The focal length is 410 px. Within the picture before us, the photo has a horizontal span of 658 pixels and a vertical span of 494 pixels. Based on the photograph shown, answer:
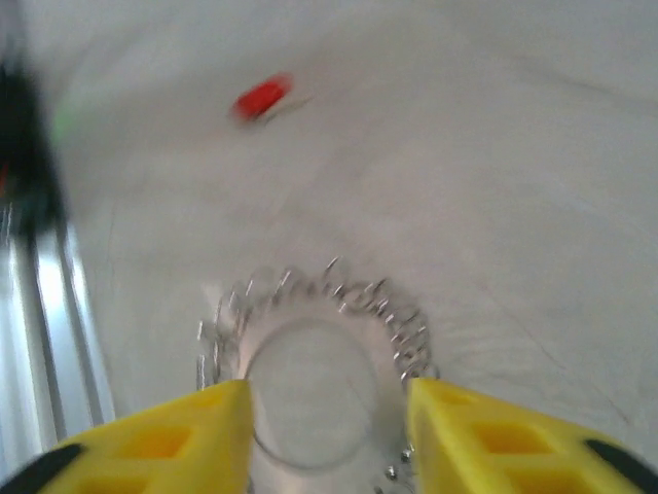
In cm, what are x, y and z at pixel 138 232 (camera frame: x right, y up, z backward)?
(-14.5, 1.3, -31.4)

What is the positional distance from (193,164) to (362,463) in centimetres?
24.6

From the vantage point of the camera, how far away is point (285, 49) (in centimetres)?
33.5

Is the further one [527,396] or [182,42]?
[182,42]

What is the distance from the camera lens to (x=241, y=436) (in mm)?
84

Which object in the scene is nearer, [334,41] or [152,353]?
[152,353]

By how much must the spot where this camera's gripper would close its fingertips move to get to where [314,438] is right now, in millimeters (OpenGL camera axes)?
(-8, -78, -146)

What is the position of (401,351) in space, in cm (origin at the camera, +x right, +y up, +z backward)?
(4.6, -6.2, -24.2)

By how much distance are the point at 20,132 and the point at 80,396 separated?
9.47 inches

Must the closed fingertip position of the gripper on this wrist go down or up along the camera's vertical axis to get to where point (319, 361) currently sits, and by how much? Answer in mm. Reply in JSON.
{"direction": "down", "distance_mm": 35}

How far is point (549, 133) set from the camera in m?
0.26

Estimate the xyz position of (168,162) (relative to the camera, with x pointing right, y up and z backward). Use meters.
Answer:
(-0.127, 0.070, -0.328)

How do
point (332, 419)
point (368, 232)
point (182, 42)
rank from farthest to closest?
point (182, 42), point (368, 232), point (332, 419)

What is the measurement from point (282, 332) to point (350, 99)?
0.588 ft

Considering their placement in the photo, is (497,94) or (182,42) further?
(182,42)

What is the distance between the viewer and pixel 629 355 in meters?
0.21

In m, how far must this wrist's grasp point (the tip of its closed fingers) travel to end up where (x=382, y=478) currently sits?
0.16

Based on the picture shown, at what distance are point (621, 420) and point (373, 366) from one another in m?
0.13

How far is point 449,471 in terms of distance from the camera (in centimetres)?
6.5

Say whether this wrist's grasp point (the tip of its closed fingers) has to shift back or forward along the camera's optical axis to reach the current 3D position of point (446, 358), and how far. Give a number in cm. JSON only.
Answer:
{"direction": "forward", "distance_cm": 14.2}

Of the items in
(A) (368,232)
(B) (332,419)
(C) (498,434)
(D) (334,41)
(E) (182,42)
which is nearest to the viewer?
(C) (498,434)

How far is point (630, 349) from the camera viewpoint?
0.21 meters

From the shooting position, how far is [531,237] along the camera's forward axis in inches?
9.63

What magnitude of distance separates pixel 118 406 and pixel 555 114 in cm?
35.3

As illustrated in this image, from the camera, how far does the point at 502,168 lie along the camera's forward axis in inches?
10.29

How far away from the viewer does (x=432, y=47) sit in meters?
0.30

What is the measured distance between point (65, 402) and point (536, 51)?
0.41 m
